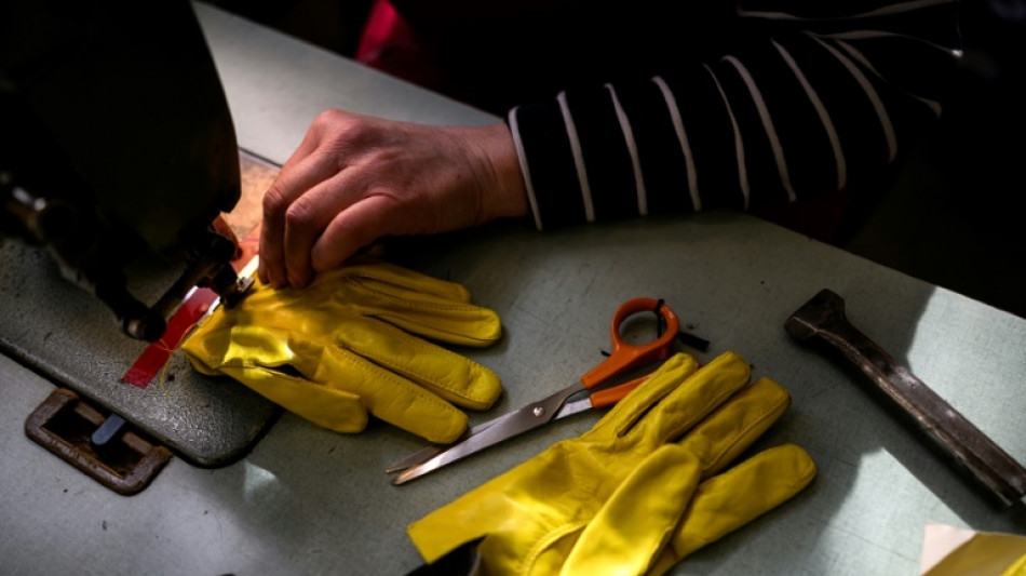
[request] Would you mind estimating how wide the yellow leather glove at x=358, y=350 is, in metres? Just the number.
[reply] 0.100
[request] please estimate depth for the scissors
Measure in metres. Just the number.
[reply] 0.538
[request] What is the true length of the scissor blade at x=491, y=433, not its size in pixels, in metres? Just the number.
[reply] 0.124
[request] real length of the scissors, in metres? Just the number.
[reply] 0.192
